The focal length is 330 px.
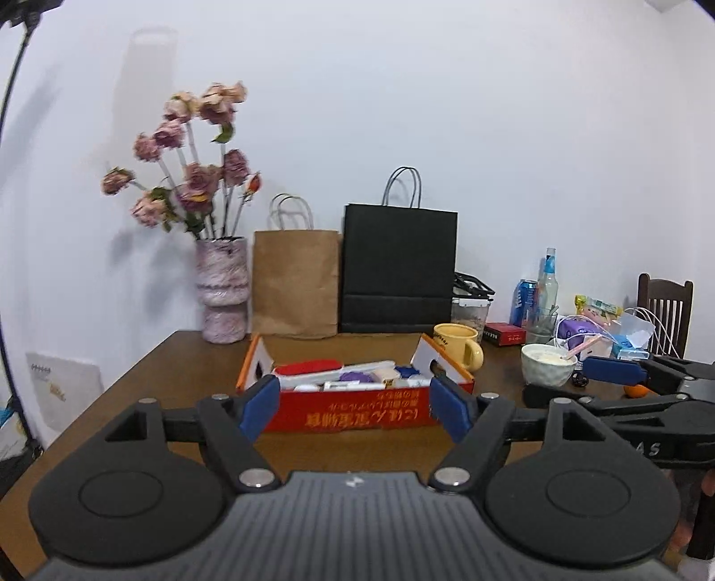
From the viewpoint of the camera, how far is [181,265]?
795 millimetres

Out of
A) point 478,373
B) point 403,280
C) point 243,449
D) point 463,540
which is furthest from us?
point 403,280

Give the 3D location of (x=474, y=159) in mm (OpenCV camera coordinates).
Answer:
(316, -369, 797)

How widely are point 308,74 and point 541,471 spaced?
3.005 feet

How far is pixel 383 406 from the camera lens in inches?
16.94

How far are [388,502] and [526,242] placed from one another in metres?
0.956

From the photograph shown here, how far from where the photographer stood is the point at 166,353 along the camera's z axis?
0.641 meters

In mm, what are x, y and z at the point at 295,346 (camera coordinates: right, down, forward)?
(-116, 92, 628)

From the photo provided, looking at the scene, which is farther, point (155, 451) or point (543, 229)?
point (543, 229)

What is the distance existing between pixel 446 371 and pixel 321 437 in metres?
0.243

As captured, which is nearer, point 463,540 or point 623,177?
point 463,540

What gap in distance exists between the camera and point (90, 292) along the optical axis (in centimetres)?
77.7

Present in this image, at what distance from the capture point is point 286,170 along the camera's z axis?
0.769 metres

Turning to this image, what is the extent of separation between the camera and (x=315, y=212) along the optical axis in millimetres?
796

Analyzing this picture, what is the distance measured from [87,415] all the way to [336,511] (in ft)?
1.763

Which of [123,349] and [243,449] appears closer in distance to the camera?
[243,449]

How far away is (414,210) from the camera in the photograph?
28.12 inches

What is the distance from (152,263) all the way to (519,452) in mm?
926

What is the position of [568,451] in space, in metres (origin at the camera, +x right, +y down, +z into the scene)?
(0.049, 0.035, 0.060)

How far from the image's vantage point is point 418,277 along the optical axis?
740 mm

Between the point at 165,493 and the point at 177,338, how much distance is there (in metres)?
0.796

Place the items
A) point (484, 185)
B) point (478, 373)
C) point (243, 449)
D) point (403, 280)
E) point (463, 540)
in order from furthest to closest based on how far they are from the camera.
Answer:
point (484, 185) > point (403, 280) > point (478, 373) > point (243, 449) > point (463, 540)

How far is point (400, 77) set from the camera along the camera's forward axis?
2.411ft
